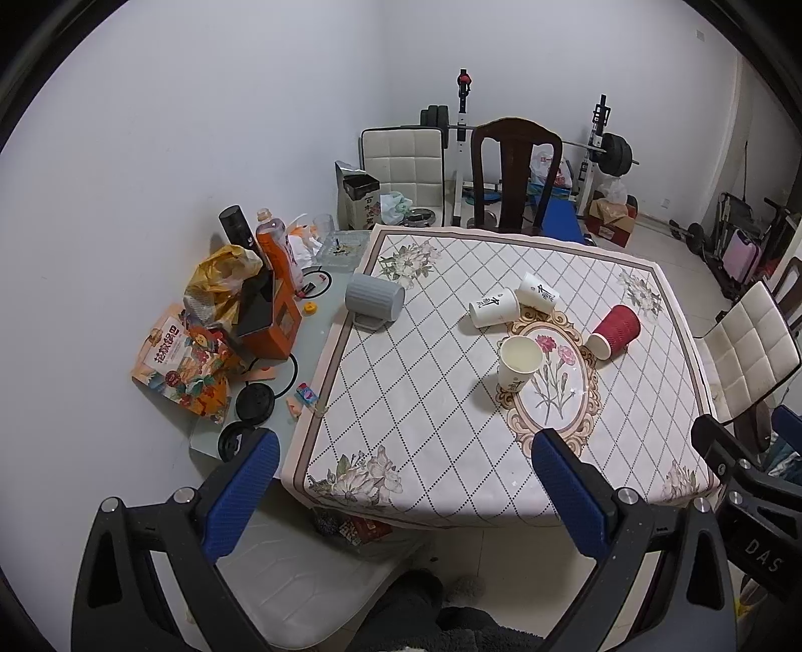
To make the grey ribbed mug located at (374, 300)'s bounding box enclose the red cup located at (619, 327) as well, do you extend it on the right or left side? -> right
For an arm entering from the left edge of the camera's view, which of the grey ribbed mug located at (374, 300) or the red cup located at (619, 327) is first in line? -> the grey ribbed mug
